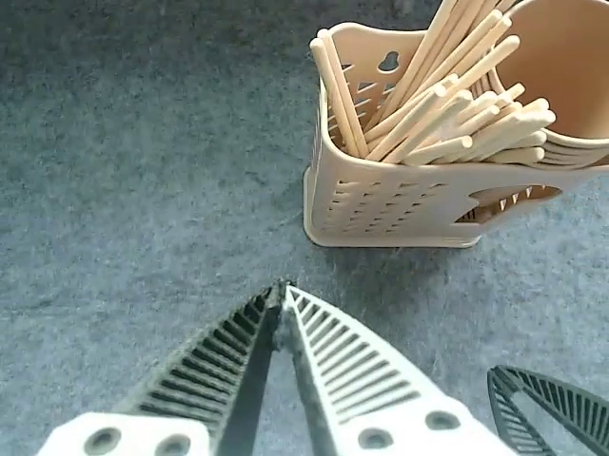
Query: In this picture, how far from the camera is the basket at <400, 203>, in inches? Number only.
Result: 9.7
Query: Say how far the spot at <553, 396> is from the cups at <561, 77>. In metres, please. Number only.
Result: 0.159
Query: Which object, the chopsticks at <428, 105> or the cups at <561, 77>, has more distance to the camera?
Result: cups
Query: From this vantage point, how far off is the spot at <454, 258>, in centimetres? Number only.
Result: 34.3
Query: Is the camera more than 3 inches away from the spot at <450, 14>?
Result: yes
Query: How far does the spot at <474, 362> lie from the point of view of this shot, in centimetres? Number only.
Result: 32.0
